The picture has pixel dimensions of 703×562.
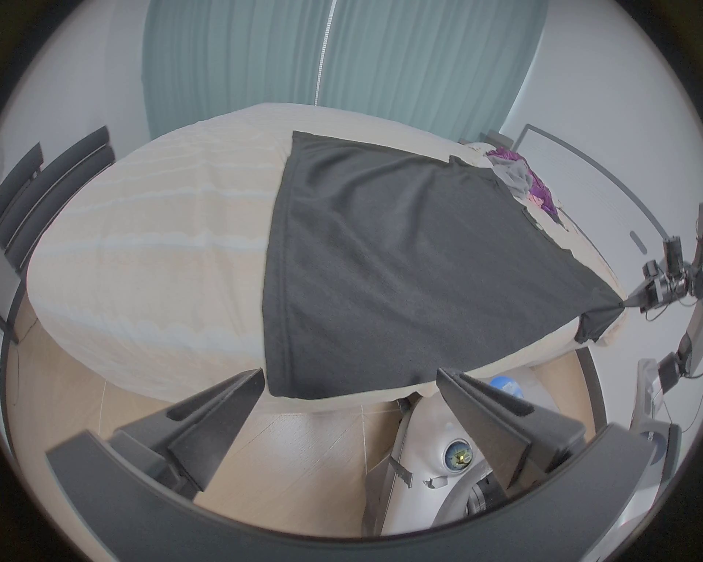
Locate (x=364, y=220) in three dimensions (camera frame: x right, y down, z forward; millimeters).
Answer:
(11, -56, 170)

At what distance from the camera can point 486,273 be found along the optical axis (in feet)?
0.56

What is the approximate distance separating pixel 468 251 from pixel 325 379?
186 millimetres

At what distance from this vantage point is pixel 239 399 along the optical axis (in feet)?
0.23

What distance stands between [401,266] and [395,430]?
525 millimetres

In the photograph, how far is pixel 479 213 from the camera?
259 mm

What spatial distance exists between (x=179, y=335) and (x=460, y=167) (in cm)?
61.4

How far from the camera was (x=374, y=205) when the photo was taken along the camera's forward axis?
19.1cm

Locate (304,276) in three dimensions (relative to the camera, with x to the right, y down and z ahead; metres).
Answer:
(-0.031, -0.003, 0.125)

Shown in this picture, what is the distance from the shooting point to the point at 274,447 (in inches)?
13.72

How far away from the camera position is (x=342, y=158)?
25.8 centimetres

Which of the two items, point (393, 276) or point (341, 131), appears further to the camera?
point (341, 131)

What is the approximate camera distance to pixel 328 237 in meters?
0.15

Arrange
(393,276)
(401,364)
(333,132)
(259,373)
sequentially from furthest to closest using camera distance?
(333,132) → (393,276) → (401,364) → (259,373)

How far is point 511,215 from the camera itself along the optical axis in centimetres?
32.2

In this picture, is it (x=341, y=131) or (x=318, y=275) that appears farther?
(x=341, y=131)

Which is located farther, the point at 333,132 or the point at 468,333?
the point at 333,132

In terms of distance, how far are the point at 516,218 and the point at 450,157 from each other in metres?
0.25

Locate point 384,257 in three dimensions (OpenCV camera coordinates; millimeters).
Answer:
(26, -19, 148)

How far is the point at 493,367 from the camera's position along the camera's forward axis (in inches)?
6.79

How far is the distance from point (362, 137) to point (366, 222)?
392 millimetres

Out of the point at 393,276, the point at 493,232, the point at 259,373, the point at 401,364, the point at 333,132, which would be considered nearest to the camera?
the point at 259,373

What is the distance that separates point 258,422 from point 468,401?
513mm
